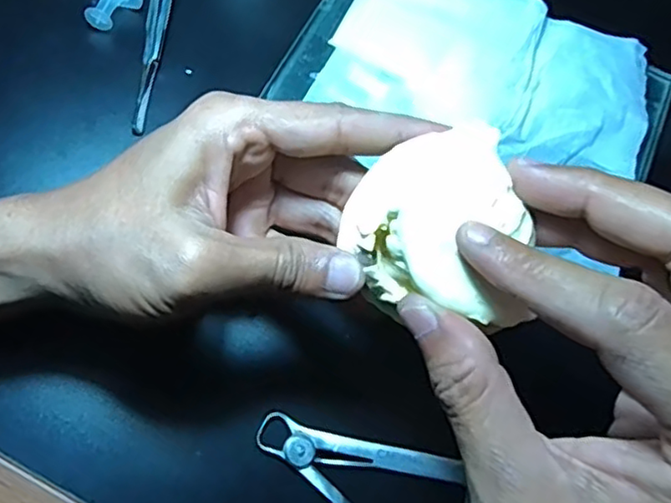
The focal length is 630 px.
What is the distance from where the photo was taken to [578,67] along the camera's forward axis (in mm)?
364

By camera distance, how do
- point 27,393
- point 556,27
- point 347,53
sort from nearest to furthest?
1. point 27,393
2. point 347,53
3. point 556,27

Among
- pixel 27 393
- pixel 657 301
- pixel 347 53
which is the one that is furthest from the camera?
pixel 347 53

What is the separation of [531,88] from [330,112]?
0.556 feet

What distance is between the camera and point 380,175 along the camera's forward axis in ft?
0.743

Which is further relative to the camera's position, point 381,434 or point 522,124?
point 522,124

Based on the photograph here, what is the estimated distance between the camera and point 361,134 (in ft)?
0.741

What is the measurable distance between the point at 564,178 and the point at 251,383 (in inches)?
6.40

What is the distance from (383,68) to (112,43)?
15.1 cm

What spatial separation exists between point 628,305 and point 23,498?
0.752ft

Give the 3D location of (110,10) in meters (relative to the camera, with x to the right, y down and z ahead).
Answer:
(-0.123, -0.132, 0.318)

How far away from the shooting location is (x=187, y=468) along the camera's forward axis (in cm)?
27.7

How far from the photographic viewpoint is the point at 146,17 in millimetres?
332

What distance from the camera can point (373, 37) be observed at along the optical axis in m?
0.341

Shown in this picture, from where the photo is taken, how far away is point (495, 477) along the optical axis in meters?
0.191

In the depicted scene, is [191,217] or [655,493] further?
[191,217]

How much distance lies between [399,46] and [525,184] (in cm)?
16.3

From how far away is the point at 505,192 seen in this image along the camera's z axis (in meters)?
0.209

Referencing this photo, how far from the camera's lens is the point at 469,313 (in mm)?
206

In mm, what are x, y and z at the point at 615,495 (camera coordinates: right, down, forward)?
(70, 61, 186)

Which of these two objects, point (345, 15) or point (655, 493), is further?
point (345, 15)

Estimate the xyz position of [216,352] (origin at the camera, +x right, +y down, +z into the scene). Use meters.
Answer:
(-0.056, 0.046, 0.291)
